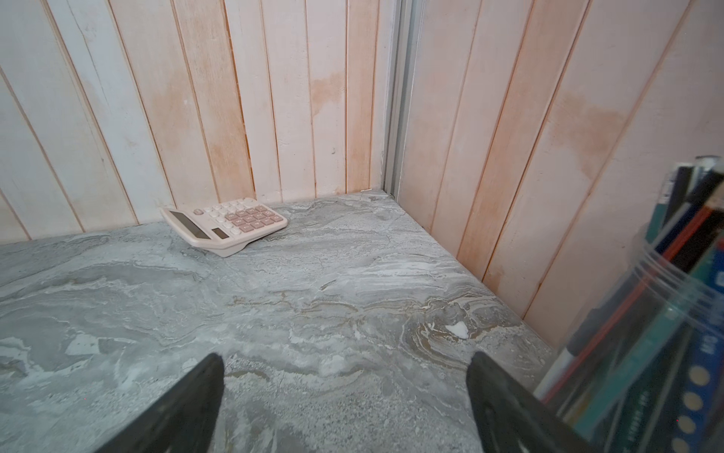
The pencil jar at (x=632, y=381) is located 0.137 meters from the end effector's fingertips.
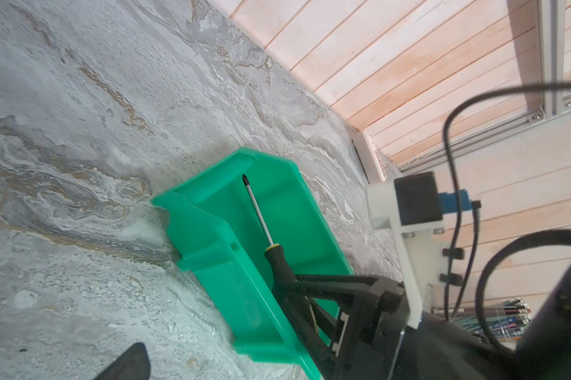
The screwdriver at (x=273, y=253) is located 0.139 meters from the end effector's fingertips.
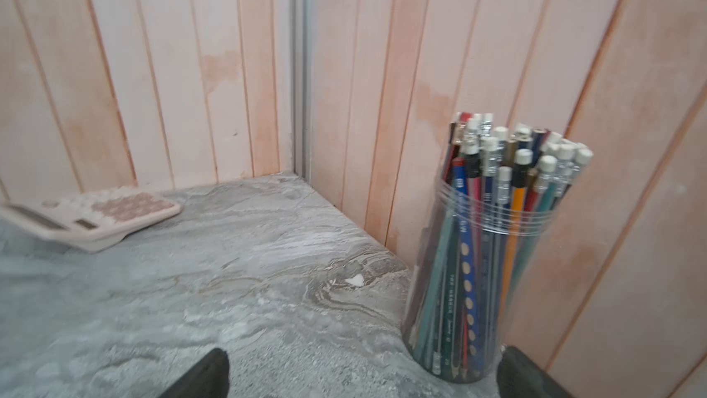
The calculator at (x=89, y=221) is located 0.412 meters from the end effector's fingertips.
